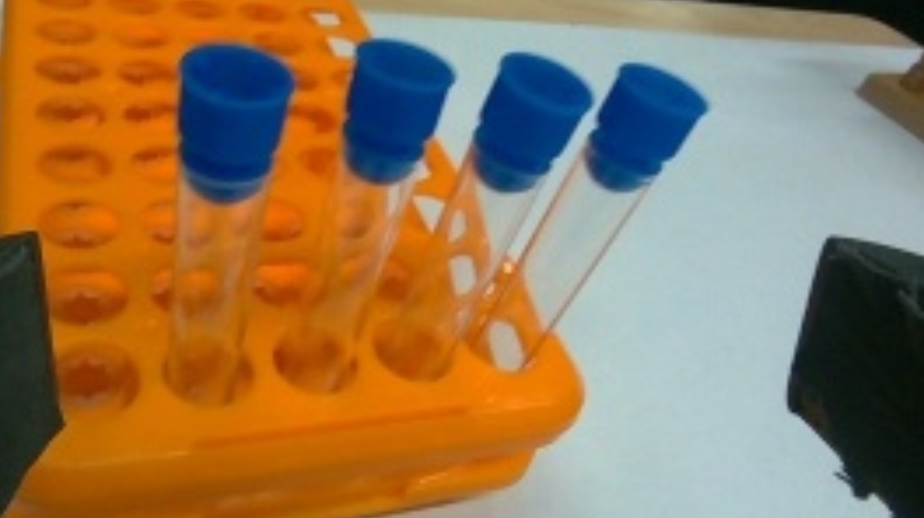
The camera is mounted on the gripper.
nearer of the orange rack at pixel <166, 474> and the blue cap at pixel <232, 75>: the blue cap
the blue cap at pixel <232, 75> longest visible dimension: 2.2 centimetres
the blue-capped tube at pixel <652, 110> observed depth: 12.8 centimetres
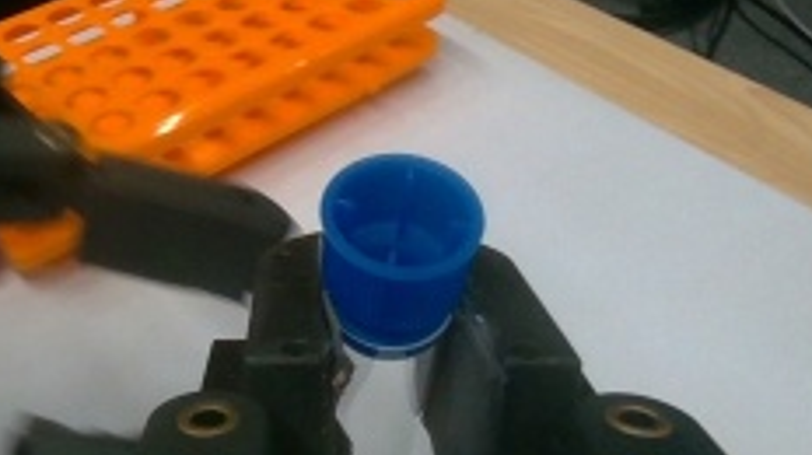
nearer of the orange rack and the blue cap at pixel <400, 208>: the blue cap
